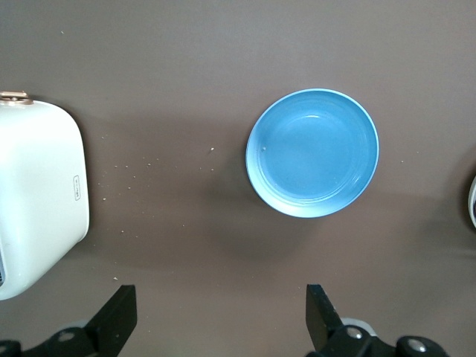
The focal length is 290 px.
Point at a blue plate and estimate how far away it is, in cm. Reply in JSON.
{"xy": [313, 148], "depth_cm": 44.5}
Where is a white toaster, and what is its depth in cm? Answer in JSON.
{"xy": [43, 185], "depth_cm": 34.5}
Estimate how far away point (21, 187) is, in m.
0.31
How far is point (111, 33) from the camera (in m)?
0.39
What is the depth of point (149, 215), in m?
0.48
